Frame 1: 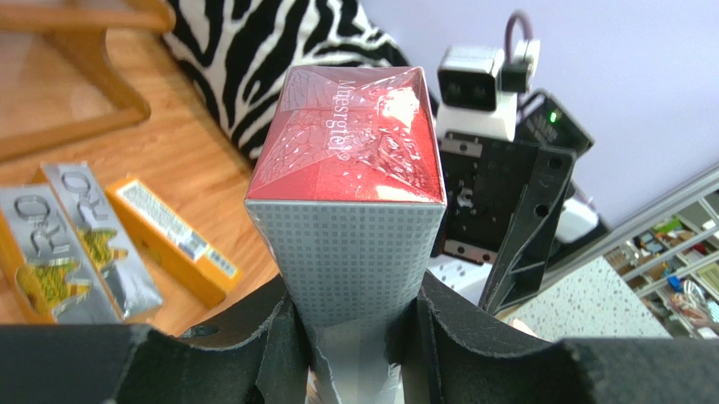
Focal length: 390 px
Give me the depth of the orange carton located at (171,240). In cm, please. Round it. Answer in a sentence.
The orange carton located at (171,240) sits 45 centimeters from the camera.
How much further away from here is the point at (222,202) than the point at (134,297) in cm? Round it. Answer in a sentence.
How much farther the point at (222,202) is than the point at (134,297) from the camera: 24 centimeters.
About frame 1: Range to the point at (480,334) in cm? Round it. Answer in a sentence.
The distance from the camera to the point at (480,334) is 7 centimeters.
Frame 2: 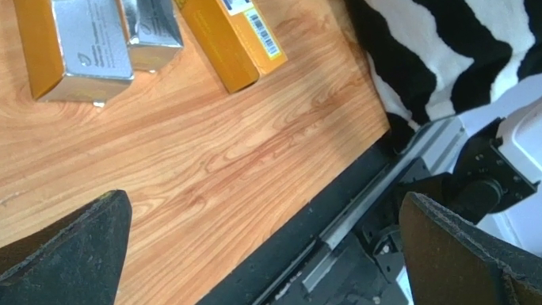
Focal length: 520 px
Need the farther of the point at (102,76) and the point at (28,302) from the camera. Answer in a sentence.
Depth comparison of the point at (102,76) and the point at (28,302): the farther is the point at (102,76).
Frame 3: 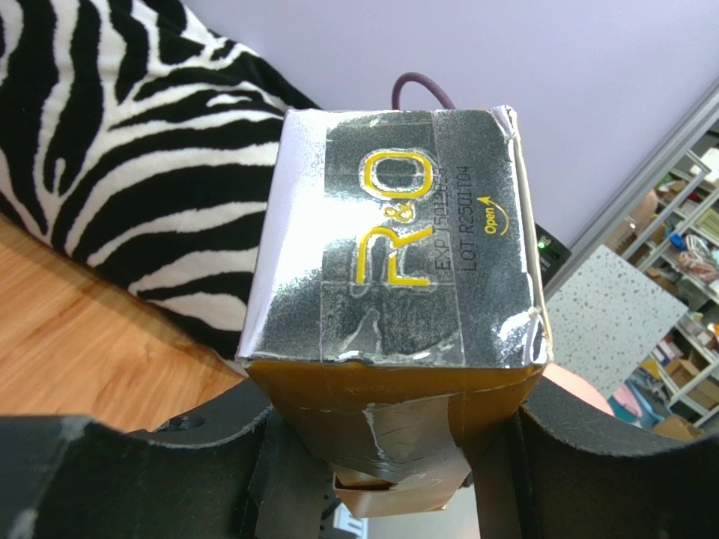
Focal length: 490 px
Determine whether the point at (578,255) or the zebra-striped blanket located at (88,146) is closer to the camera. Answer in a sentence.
For the point at (578,255) versus the zebra-striped blanket located at (88,146), closer to the camera is the zebra-striped blanket located at (88,146).
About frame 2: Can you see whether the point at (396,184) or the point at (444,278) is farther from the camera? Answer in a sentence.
Between the point at (396,184) and the point at (444,278), the one lying at greater depth is the point at (396,184).
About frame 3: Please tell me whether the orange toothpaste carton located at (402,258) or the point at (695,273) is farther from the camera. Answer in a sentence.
Of the orange toothpaste carton located at (402,258) and the point at (695,273), the one with the larger depth is the point at (695,273).
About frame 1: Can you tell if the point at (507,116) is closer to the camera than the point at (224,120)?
yep
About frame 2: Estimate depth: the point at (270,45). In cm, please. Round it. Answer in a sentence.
The camera depth at the point at (270,45) is 44 centimeters.
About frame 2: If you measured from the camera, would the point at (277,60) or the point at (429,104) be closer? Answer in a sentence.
Measured from the camera, the closer of the point at (277,60) and the point at (429,104) is the point at (277,60).
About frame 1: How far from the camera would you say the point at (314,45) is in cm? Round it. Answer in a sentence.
The estimated depth of the point at (314,45) from the camera is 67 centimeters.
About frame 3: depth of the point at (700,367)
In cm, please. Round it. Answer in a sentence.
From the lens, the point at (700,367) is about 374 centimeters away.
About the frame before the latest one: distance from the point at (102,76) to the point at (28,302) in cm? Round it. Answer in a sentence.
Taking depth into account, the point at (102,76) and the point at (28,302) are 24 centimeters apart.
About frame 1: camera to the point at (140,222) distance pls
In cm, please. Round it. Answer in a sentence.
Measured from the camera, the point at (140,222) is 44 centimeters away.
